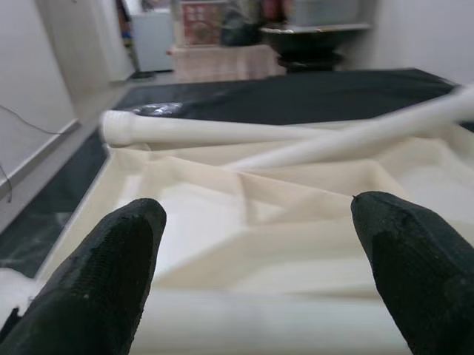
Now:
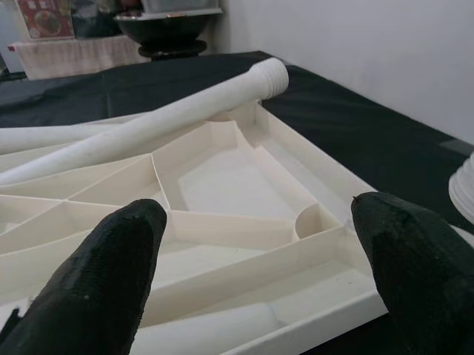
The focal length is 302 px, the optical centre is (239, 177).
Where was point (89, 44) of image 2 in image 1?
[231, 51]
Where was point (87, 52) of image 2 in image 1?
[228, 58]
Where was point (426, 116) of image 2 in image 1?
out of view
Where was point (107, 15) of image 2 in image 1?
[250, 27]
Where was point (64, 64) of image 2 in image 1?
[205, 68]
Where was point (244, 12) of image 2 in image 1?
[402, 28]
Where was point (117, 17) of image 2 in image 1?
[264, 29]
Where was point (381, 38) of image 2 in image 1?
out of view
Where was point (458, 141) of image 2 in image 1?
out of view
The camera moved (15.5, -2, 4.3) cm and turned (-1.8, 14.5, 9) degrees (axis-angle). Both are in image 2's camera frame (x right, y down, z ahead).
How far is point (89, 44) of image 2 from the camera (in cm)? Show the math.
Same point in image 1: (231, 51)
Lens distortion: small
With the camera's turn undone = (231, 51) rotated by (1.8, -14.5, -9) degrees = (130, 42)
Disparity in x = 130 − 89 = 41 px
Pixels from centre = 130 − 239 = -109 px
Depth = (focal length × move right − pixels from centre × move ahead) / disparity = (302 × 15.5 − (-109) × 4.3) / 41 = (4681 − (-468.7)) / 41 = 5149.7 / 41 = 125.6 cm
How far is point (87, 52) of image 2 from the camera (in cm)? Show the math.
Same point in image 1: (228, 58)
Lens distortion: small
With the camera's turn undone = (228, 58) rotated by (1.8, -14.5, -9) degrees = (128, 50)
Disparity in x = 128 − 87 = 41 px
Pixels from centre = 128 − 239 = -111 px
Depth = (focal length × move right − pixels from centre × move ahead) / disparity = (302 × 15.5 − (-111) × 4.3) / 41 = (4681 − (-477.3)) / 41 = 5158.3 / 41 = 125.8 cm
